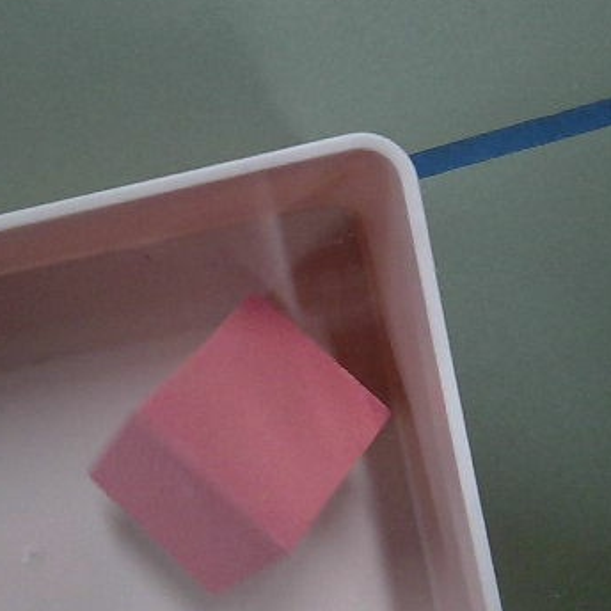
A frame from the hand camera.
Q1. Is the breadth of the red block at pixel (237,452) smaller than 0.04 m? Answer yes or no.
A1. No

